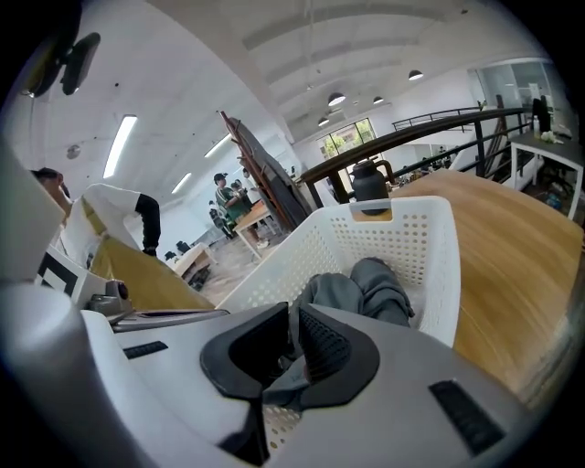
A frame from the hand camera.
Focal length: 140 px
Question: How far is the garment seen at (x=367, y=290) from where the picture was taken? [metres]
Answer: around 0.189 metres

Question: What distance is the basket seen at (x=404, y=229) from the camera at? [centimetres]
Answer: around 19.3 centimetres

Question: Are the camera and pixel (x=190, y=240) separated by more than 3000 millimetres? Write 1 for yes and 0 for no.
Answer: 1

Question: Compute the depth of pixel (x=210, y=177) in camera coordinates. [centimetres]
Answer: around 441.6 centimetres

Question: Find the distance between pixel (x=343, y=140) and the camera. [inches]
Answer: around 208.0 inches

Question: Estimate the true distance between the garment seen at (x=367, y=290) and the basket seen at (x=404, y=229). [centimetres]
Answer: around 11.7 centimetres

